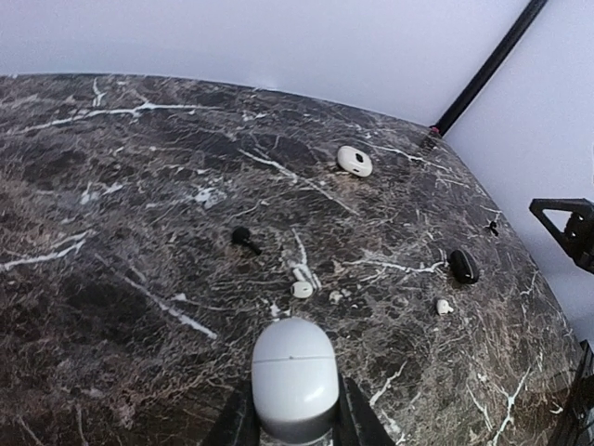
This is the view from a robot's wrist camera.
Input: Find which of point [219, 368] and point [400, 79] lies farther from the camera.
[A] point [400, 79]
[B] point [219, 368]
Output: [A]
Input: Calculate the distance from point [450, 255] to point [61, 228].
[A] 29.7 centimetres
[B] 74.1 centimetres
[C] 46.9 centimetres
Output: [C]
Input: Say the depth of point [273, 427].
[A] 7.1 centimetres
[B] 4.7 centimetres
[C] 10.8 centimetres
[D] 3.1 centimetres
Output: [A]
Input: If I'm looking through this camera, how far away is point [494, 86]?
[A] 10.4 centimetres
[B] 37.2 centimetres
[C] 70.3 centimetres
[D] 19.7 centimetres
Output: [C]
